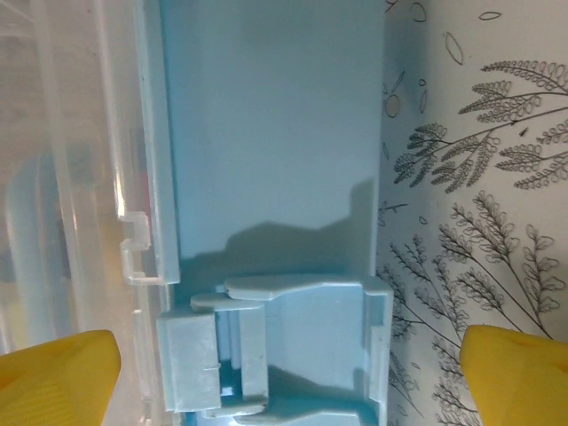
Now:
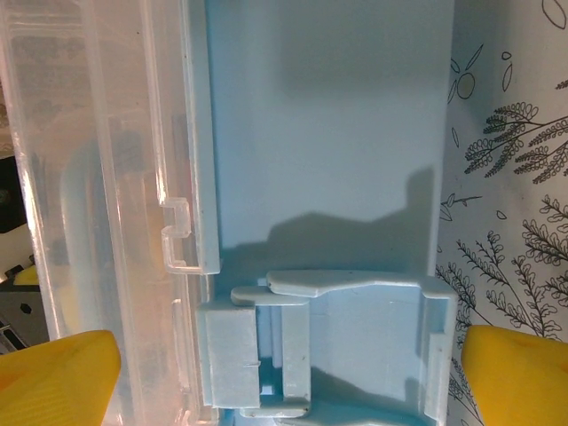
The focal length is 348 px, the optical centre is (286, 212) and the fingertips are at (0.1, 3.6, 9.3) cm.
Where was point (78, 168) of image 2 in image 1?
[26, 181]
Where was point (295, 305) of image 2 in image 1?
[251, 309]
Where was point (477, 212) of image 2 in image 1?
[404, 218]
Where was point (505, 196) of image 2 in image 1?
[425, 204]
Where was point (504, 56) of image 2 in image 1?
[420, 83]
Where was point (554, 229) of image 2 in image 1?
[461, 232]
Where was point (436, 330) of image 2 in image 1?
[376, 323]
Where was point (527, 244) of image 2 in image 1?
[442, 245]
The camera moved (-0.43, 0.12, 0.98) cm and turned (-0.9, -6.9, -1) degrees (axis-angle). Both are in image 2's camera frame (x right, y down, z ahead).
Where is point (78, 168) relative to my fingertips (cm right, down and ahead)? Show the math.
Same point in image 1: (26, 181)
Lens distortion: small
Corrected for the turn = (26, 181) rotated by (0.9, 6.9, 1) degrees = (86, 174)
Shift in x = 86 - 78 = 8 px, too small to triangulate
Depth by eye ≈ 9.9 cm
Right of the camera = (x - centre x) × depth / focal length = (78 - 286) × 9.9 / 348 = -5.9 cm
Down from the camera = (y - centre y) × depth / focal length = (168 - 212) × 9.9 / 348 = -1.3 cm
Offset = (right, down, depth) - fingertips = (-5.9, -1.3, 9.9) - (0.1, 3.6, 9.3) = (-6.0, -4.9, 0.6) cm
Would the fingertips close on that exact spot? no
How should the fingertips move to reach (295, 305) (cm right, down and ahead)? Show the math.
Same point in image 1: (251, 309)
Lens distortion: small
Corrected for the turn = (251, 309) rotated by (0.9, 6.9, 1) degrees = (291, 302)
Shift in x = 291 - 295 = -4 px, too small to triangulate
Depth by eye ≈ 8.3 cm
Right of the camera = (x - centre x) × depth / focal length = (295 - 286) × 8.3 / 348 = 0.2 cm
Down from the camera = (y - centre y) × depth / focal length = (305 - 212) × 8.3 / 348 = 2.2 cm
Offset = (right, down, depth) - fingertips = (0.2, 2.2, 8.3) - (0.1, 3.6, 9.3) = (0.1, -1.4, -1.0) cm
Would the fingertips close on that exact spot? maybe
